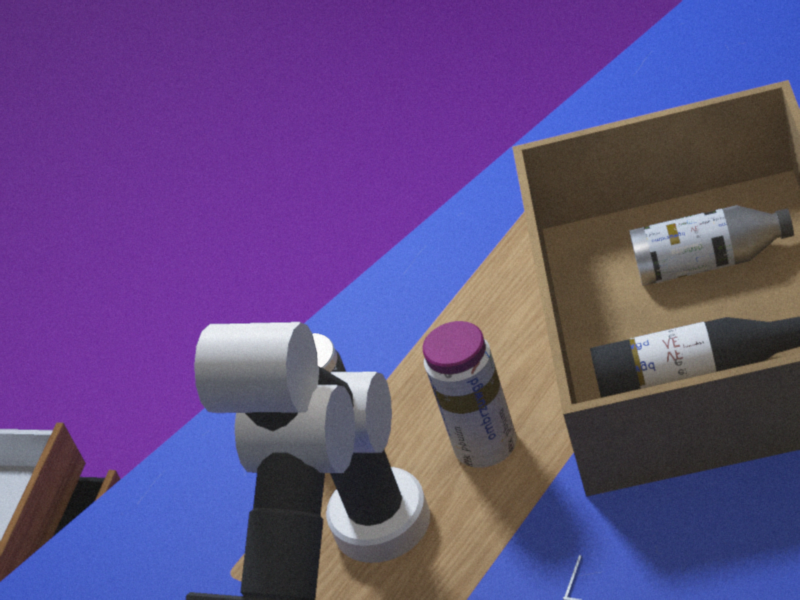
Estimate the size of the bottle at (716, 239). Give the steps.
Physical size ≈ 16.4 cm
Edge pixels: (636, 258), (791, 222)
Apparent size = sqrt((791 - 636)^2 + (258 - 222)^2) = 159 px
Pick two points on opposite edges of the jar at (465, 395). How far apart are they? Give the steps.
Physical size ≈ 6.2 cm
Edge pixels: (438, 404), (500, 384)
Apparent size = sqrt((500 - 438)^2 + (404 - 384)^2) = 65 px
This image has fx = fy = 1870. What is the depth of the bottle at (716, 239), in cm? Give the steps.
Distance from the camera = focal length * physical size / apparent size = 1870 * 16.4 / 159 = 192.9 cm
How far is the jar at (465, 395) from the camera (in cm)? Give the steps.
Distance from the camera = focal length * physical size / apparent size = 1870 * 6.2 / 65 = 178.4 cm
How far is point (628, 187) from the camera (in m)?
2.052
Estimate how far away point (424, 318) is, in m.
2.033
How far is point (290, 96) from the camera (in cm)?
395.6
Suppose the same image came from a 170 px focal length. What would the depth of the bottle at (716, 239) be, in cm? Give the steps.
Distance from the camera = focal length * physical size / apparent size = 170 * 16.4 / 159 = 17.5 cm
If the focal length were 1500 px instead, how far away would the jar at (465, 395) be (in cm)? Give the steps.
Distance from the camera = focal length * physical size / apparent size = 1500 * 6.2 / 65 = 143.1 cm
